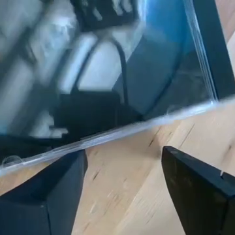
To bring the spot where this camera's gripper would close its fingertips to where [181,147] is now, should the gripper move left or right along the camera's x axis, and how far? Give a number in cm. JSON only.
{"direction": "right", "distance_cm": 2.8}

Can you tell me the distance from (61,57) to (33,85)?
0.018 meters

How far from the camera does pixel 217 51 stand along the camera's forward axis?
10.6 cm

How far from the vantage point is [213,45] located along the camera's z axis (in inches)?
4.15

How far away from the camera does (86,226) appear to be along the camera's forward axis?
10.0 centimetres

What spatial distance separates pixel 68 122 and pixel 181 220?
6.4cm

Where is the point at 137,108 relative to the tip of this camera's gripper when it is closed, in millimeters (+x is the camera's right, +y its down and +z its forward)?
(5, -23, -8)

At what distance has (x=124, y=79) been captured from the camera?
0.100m

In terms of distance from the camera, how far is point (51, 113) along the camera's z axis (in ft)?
0.314

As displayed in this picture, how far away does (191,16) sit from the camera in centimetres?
10.4

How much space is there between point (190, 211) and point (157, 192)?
0.092 feet

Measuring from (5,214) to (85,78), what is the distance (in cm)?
7.0

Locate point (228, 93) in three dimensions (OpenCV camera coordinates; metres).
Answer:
(0.055, -0.012, 0.107)

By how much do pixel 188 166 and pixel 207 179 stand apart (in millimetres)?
11

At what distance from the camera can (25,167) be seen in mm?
96

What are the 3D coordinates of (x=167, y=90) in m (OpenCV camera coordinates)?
(0.024, -0.013, 0.103)

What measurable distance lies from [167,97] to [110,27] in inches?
1.67

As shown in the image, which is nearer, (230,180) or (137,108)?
(230,180)

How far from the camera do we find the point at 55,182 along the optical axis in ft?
0.220

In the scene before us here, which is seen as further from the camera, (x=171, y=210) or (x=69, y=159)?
(x=171, y=210)

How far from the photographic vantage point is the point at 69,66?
0.316ft

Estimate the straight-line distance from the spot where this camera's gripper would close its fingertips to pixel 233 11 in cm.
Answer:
9.1

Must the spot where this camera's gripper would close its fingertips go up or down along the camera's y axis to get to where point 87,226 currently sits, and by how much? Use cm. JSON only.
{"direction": "down", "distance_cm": 3.3}

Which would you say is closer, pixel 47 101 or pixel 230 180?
pixel 230 180

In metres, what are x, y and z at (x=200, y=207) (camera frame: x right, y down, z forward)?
(0.028, 0.031, 0.073)
